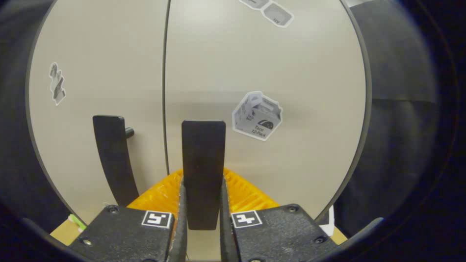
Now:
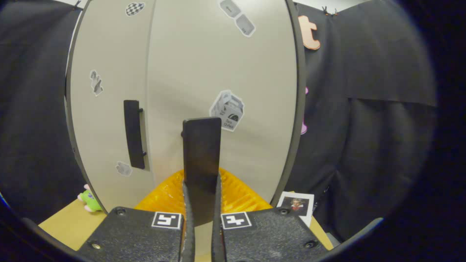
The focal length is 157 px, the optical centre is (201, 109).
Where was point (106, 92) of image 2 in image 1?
[72, 99]
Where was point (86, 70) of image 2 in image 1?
[47, 63]
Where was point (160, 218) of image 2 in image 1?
on the gripper
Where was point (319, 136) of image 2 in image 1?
hidden
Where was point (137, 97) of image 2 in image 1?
[123, 107]
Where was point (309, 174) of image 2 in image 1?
hidden
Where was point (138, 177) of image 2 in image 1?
hidden
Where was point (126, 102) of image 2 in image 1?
[100, 118]
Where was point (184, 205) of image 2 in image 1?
on the gripper
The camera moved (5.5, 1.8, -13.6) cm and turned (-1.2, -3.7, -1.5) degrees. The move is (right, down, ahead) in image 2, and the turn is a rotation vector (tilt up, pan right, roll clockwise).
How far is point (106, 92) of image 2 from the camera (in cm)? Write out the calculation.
Same point in image 1: (72, 99)
Lens distortion: too large to triangulate
Depth ≈ 28.5 cm
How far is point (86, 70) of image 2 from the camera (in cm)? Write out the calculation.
Same point in image 1: (47, 63)
Lens distortion: too large to triangulate
Depth ≈ 27.8 cm
